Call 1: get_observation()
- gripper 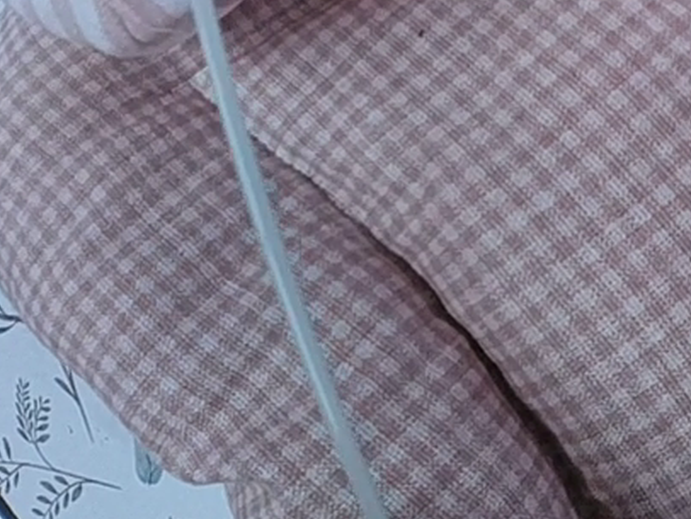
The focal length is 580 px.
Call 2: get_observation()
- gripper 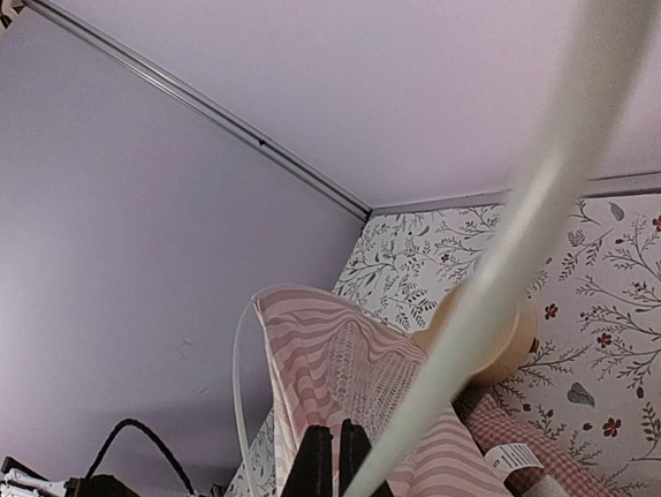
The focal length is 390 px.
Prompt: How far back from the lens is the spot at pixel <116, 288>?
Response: Approx. 69.2 cm.

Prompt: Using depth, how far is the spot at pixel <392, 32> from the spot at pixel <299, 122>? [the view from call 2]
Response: Approx. 32.4 cm.

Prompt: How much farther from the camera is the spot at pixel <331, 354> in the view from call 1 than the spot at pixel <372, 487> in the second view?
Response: 5.1 cm.

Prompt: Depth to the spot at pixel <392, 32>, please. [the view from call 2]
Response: Approx. 36.6 cm.

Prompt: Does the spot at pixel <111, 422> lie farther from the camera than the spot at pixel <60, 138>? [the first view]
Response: Yes.

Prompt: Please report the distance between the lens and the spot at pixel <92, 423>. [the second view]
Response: Approx. 66.4 cm.

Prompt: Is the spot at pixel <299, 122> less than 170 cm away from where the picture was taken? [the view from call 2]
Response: Yes.

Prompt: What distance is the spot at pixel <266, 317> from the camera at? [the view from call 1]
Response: Approx. 12.1 cm.

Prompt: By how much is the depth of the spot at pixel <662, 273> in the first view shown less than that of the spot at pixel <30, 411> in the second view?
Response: 50.6 cm.

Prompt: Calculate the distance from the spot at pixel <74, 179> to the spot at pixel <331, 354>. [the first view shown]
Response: Approx. 7.5 cm.

